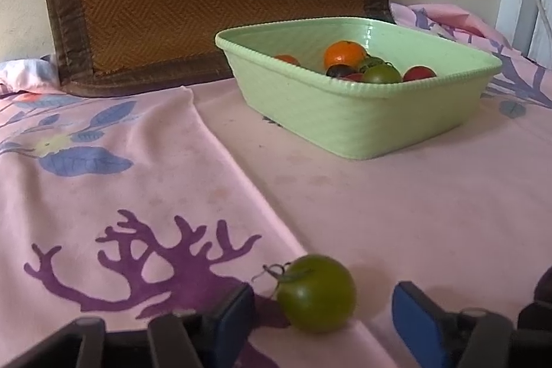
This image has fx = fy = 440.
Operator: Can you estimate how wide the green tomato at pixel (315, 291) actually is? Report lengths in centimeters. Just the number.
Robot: 2.5
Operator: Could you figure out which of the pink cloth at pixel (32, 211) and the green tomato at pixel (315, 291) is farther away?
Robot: pink cloth
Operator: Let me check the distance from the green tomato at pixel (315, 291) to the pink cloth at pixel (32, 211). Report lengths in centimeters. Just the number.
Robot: 15.5
